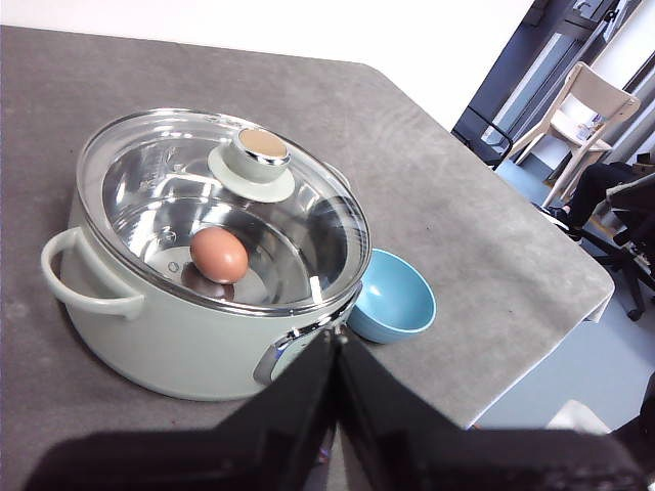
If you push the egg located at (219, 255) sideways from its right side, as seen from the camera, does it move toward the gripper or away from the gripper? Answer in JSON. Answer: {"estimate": "away from the gripper"}
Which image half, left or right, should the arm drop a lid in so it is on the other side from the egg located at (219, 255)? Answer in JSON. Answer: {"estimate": "right"}
